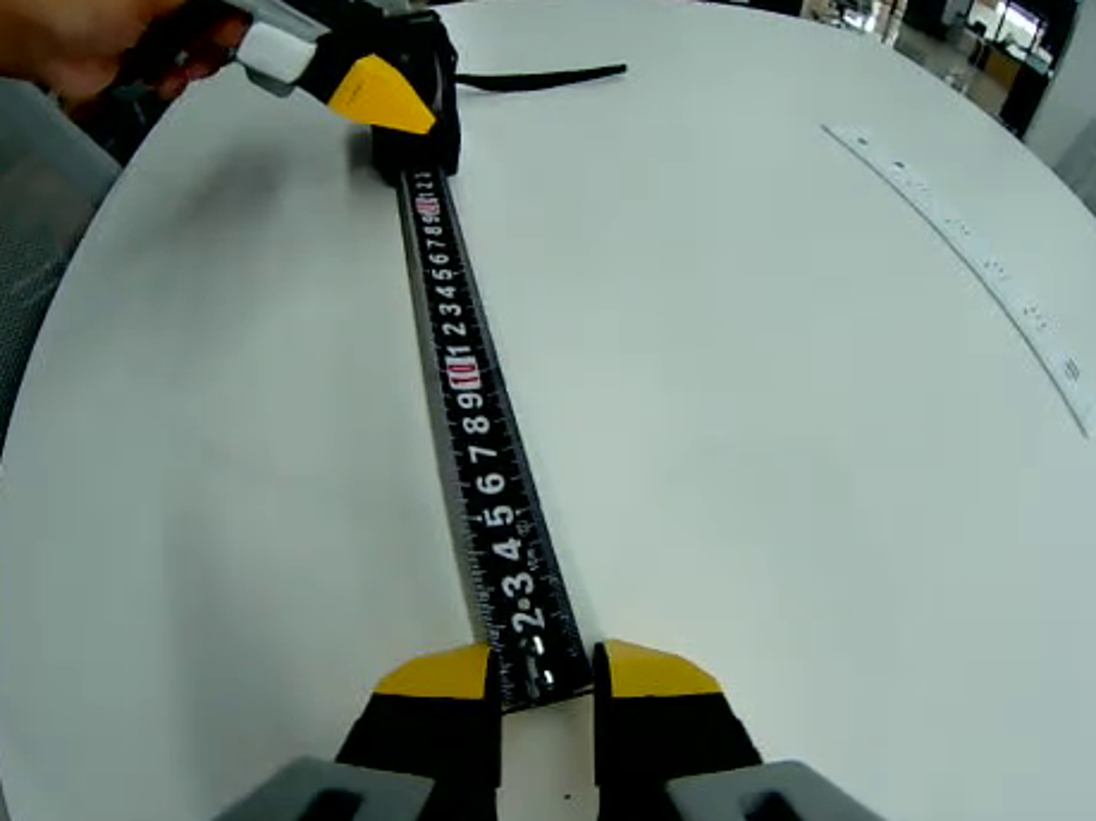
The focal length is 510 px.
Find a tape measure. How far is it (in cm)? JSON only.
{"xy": [521, 605], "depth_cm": 11.5}
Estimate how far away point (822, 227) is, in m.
0.230
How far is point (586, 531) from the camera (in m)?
0.145
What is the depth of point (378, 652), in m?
0.123
